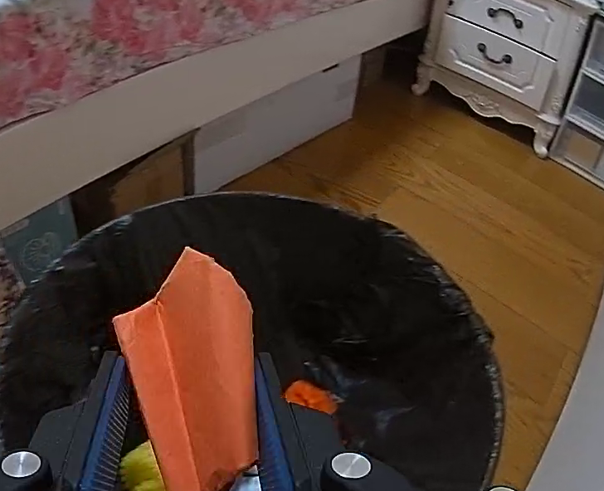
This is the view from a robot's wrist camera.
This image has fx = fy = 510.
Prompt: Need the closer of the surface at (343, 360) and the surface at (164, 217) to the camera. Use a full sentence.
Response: In this photo, of the surface at (343, 360) and the surface at (164, 217), the one closer to the camera is the surface at (164, 217).

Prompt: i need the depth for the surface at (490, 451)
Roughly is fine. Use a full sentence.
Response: The z-distance from the camera to the surface at (490, 451) is 23 cm.

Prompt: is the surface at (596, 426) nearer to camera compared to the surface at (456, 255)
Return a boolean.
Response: true

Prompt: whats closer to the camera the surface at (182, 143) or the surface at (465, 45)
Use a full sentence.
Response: Of the two, the surface at (182, 143) and the surface at (465, 45), the one nearest the camera is the surface at (182, 143).

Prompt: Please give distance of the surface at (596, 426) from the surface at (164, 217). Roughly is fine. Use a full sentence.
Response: The surface at (596, 426) and the surface at (164, 217) are 70 cm apart.

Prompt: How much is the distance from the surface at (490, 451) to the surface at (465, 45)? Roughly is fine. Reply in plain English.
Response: Straight-line distance, the surface at (490, 451) to the surface at (465, 45): 161 cm.

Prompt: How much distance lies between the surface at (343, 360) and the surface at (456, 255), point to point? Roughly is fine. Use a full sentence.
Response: Between the surface at (343, 360) and the surface at (456, 255), the distance is 89 cm.

